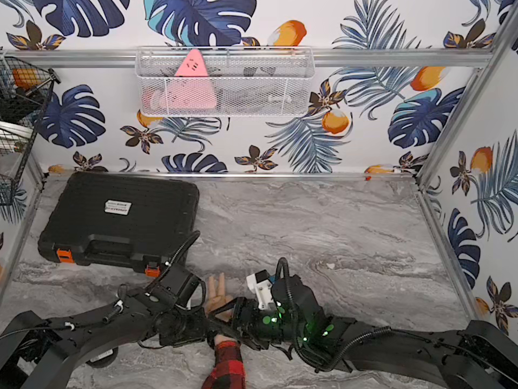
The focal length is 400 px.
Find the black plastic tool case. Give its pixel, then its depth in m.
(133, 219), 1.067 m
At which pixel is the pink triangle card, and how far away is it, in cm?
(191, 88), 92.8 cm
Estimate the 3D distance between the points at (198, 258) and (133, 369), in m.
0.315
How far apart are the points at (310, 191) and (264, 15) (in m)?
0.516
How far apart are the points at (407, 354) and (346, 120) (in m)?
0.758
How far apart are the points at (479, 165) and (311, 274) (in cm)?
50.7
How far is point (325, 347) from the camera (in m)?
0.639
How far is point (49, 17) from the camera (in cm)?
89.1
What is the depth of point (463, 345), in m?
0.495
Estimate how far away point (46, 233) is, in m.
1.031
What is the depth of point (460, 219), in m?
1.098
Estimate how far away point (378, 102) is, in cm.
107.4
